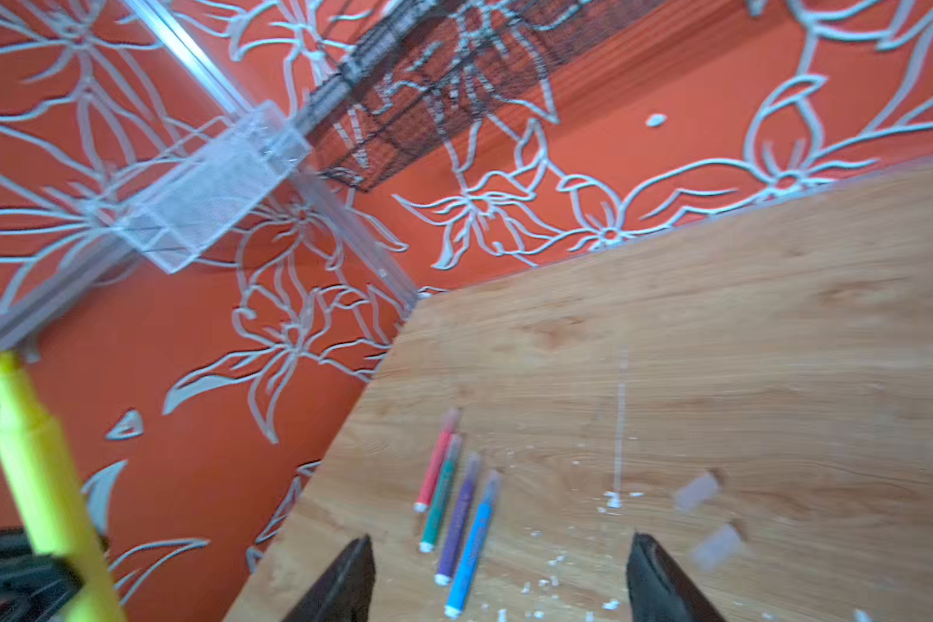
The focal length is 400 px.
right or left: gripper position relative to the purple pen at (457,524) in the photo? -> right
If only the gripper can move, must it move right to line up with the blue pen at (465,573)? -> no
